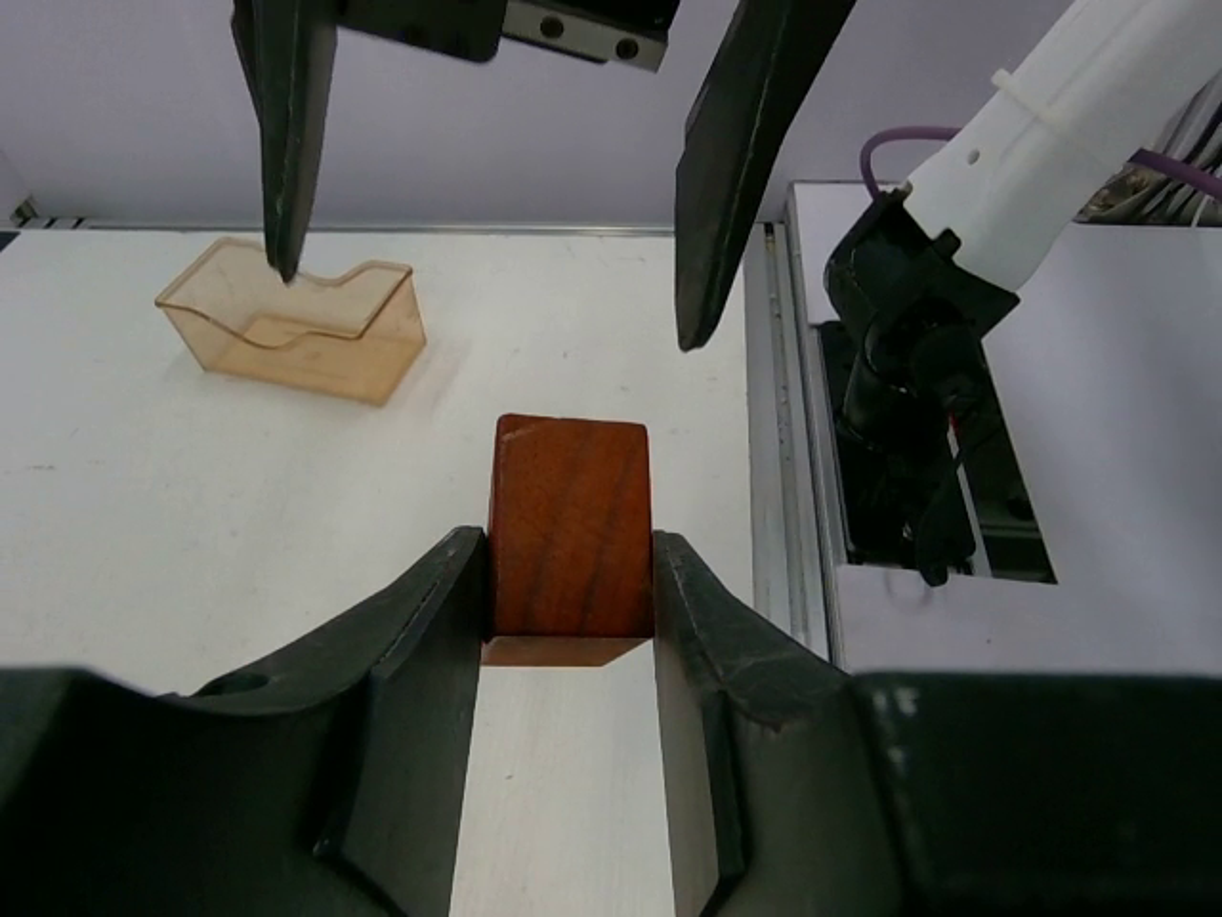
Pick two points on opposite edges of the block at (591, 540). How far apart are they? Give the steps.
Actual span ≈ 3.0 cm
Edge pixels: (489, 540), (652, 540)
Span in the image = 652 − 489 = 163 px
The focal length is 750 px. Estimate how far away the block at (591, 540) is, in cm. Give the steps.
Depth = focal length × actual span ÷ span in the image = 750 × 3.0 ÷ 163 = 13.8 cm
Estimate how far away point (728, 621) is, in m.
0.096
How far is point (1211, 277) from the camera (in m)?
0.575
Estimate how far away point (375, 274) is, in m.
0.526
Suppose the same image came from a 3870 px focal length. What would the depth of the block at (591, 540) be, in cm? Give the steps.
Depth = focal length × actual span ÷ span in the image = 3870 × 3.0 ÷ 163 = 71.2 cm
